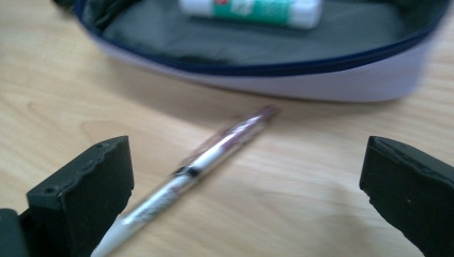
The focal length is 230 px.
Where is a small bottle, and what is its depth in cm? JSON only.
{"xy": [296, 13], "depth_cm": 14.4}
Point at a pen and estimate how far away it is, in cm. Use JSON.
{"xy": [230, 138], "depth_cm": 13.2}
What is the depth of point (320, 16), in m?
0.159
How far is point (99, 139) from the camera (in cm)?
15.0
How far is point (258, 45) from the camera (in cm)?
15.1
